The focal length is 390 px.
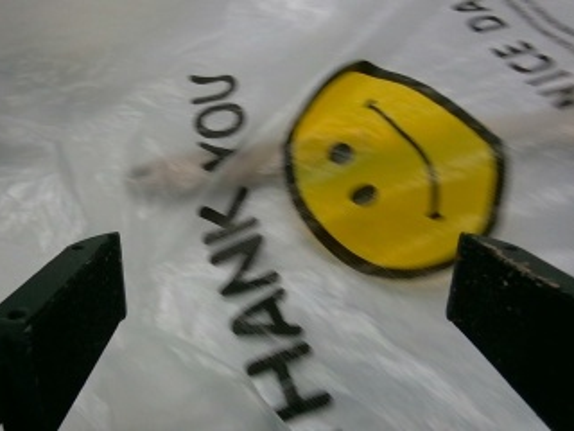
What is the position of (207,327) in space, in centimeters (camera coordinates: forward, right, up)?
(16.0, -3.3, -4.7)

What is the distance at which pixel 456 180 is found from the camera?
0.196 m

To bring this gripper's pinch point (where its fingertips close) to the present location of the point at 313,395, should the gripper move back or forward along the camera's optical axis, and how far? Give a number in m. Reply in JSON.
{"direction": "forward", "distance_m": 0.032}

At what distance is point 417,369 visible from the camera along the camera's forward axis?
15.0 centimetres

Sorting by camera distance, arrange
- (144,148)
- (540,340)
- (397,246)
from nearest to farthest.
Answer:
(540,340)
(397,246)
(144,148)

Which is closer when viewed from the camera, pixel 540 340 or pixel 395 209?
pixel 540 340

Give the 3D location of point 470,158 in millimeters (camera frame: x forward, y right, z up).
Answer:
(202, 91, 28)

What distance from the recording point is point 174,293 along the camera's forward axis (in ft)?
0.554

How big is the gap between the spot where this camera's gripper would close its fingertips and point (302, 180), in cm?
9.1

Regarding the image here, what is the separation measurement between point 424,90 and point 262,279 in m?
0.143

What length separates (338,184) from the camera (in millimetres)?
197

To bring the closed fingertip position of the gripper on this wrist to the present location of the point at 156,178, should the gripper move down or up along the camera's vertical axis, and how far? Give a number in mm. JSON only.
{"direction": "up", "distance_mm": 26}

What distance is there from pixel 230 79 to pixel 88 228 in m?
0.126

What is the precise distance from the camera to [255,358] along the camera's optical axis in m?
0.153

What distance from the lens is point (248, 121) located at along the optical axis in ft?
0.736

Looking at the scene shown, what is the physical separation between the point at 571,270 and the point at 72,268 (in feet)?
0.616

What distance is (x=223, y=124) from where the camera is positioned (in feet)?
0.733

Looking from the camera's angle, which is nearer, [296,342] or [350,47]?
[296,342]

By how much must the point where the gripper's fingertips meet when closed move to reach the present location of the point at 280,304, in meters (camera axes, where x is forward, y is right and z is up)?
(0.053, -0.001, -0.031)

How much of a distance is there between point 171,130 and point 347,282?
0.437 ft

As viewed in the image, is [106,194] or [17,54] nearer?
[106,194]

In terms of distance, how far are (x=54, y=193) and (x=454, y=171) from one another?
0.209m

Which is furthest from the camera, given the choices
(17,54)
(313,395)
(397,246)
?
(17,54)

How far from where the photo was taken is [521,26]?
0.233 metres

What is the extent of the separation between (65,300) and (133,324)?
0.103m

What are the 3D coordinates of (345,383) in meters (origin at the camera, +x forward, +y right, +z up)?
(0.148, 0.021, -0.062)

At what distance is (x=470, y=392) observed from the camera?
0.146 meters
